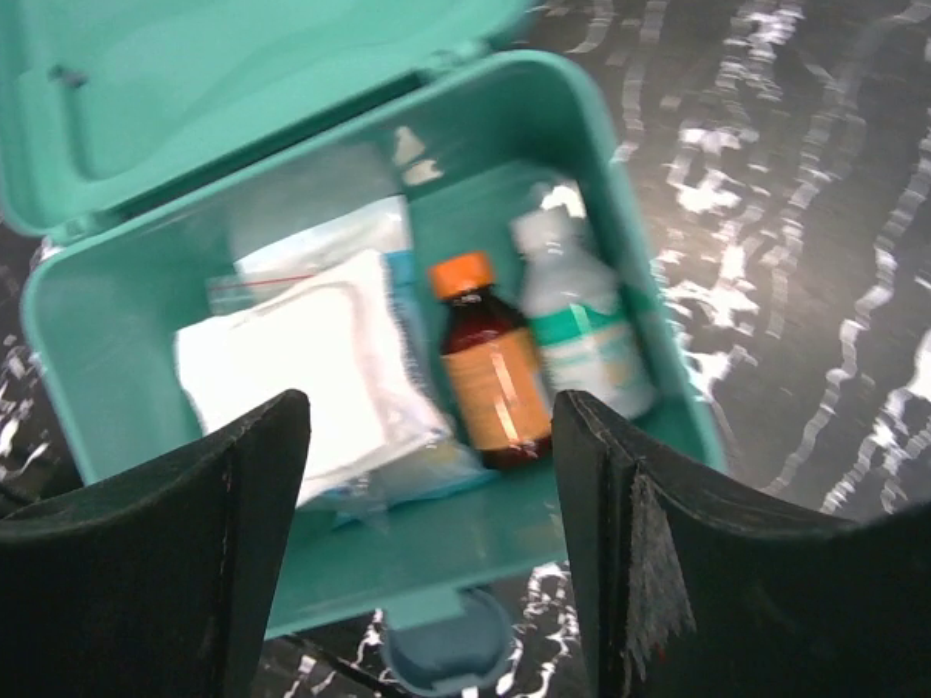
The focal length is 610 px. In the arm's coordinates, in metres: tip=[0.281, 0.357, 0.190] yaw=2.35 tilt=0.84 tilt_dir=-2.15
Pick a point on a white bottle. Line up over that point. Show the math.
White bottle: at (585, 343)
Spot straight below the gripper: (500, 352)
Offset right in the picture ~ 0.037 m
Offset up in the picture ~ 0.004 m
Picture right, in the arm's axes = (cos(yaw), sin(yaw)) = (cos(2.35), sin(2.35)) = (-0.703, 0.711)
Picture up, in the arm's axes = (-sin(yaw), cos(yaw)) = (-0.711, -0.703)
Move = offset right * picture right + offset up * picture up = 0.037 * (-0.703, 0.711) + 0.004 * (-0.711, -0.703) = (-0.029, 0.023) m
Target = tip + move = (0.281, 0.357) + (-0.029, 0.023) = (0.252, 0.380) m
Length of the move = sqrt((-0.029)**2 + 0.023**2) = 0.037 m
Lined up before moving (within 0.02 m)? 0.037 >= 0.02, so no
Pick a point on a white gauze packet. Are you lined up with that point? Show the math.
White gauze packet: at (300, 366)
Spot straight below the gripper: (500, 352)
Offset right in the picture ~ -0.085 m
Offset up in the picture ~ -0.006 m
Picture right, in the arm's axes = (cos(yaw), sin(yaw)) = (cos(2.35), sin(2.35)) = (-0.703, 0.711)
Picture up, in the arm's axes = (-sin(yaw), cos(yaw)) = (-0.711, -0.703)
Move = offset right * picture right + offset up * picture up = -0.085 * (-0.703, 0.711) + (-0.006) * (-0.711, -0.703) = (0.064, -0.056) m
Target = tip + move = (0.281, 0.357) + (0.064, -0.056) = (0.345, 0.301) m
Length of the move = sqrt(0.064**2 + (-0.056)**2) = 0.085 m
Lined up (within 0.02 m)? 0.085 >= 0.02, so no
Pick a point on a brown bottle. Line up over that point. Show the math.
Brown bottle: at (490, 374)
Spot straight below the gripper: (500, 352)
Offset right in the picture ~ -0.004 m
Offset up in the picture ~ -0.010 m
Picture right, in the arm's axes = (cos(yaw), sin(yaw)) = (cos(2.35), sin(2.35)) = (-0.703, 0.711)
Picture up, in the arm's axes = (-sin(yaw), cos(yaw)) = (-0.711, -0.703)
Move = offset right * picture right + offset up * picture up = -0.004 * (-0.703, 0.711) + (-0.010) * (-0.711, -0.703) = (0.010, 0.004) m
Target = tip + move = (0.281, 0.357) + (0.010, 0.004) = (0.291, 0.361) m
Length of the move = sqrt(0.010**2 + 0.004**2) = 0.011 m
Lined up before moving (within 0.02 m)? 0.011 < 0.02, so yes
